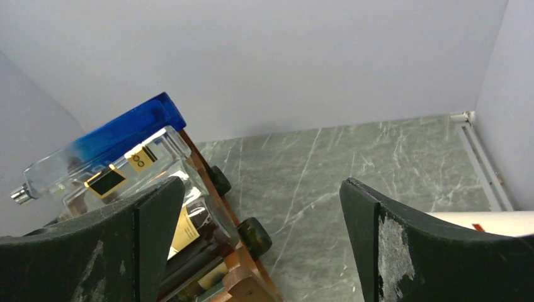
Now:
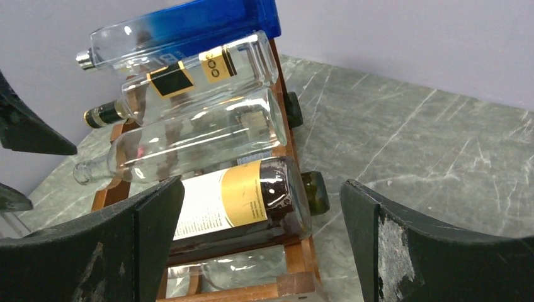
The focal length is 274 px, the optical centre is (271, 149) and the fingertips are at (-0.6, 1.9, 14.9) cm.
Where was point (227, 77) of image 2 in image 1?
[151, 163]
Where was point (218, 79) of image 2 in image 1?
[144, 167]
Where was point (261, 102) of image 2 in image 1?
[180, 173]
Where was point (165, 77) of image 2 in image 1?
[100, 179]
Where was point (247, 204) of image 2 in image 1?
[183, 231]
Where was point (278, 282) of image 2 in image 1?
[224, 282]
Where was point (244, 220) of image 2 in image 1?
[184, 243]
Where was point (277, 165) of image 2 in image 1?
[197, 201]
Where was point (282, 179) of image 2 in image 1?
[203, 208]
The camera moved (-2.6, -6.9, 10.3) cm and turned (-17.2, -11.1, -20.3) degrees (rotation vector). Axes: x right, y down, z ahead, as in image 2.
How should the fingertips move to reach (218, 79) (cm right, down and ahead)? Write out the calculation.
In image 1: (144, 167)
Lens distortion: small
Corrected for the turn = (144, 167) rotated by (17.2, 11.1, 20.3) degrees = (215, 51)
Shift in y = 51 - 79 = -28 px
Pixels from centre = 51 - 149 = -98 px
Depth = (focal length * move down - pixels from centre * move ahead) / shift = (274 * (-6.9) - (-98) * 10.3) / (-28) = (-1890.6 - (-1009.4)) / (-28) = -881.2 / (-28) = 31.5 cm
Right of the camera = (x - centre x) * depth / focal length = (218 - 271) * 31.5 / 274 = -6.1 cm
Down from the camera = (y - centre y) * depth / focal length = (79 - 149) * 31.5 / 274 = -8.0 cm
From the fingertips = (right, down, depth) - fingertips = (-6.1, -8.0, 31.5) - (-0.6, 1.9, 14.9) = (-5.5, -9.9, 16.6) cm
Would the fingertips close on that exact spot? no
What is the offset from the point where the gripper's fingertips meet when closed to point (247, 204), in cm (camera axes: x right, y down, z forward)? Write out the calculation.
In image 1: (183, 231)
Lens distortion: small
Corrected for the turn = (183, 231) rotated by (17.2, 11.1, 20.3) degrees = (233, 122)
Shift in y = 122 - 204 = -82 px
Pixels from centre = 122 - 149 = -27 px
Depth = (focal length * move down - pixels from centre * move ahead) / shift = (274 * (-6.9) - (-27) * 10.3) / (-82) = (-1890.6 - (-278.1)) / (-82) = -1612.5 / (-82) = 19.7 cm
Right of the camera = (x - centre x) * depth / focal length = (247 - 271) * 19.7 / 274 = -1.7 cm
Down from the camera = (y - centre y) * depth / focal length = (204 - 149) * 19.7 / 274 = 4.0 cm
From the fingertips = (right, down, depth) - fingertips = (-1.7, 4.0, 19.7) - (-0.6, 1.9, 14.9) = (-1.1, 2.1, 4.8) cm
Would the fingertips close on that exact spot? no
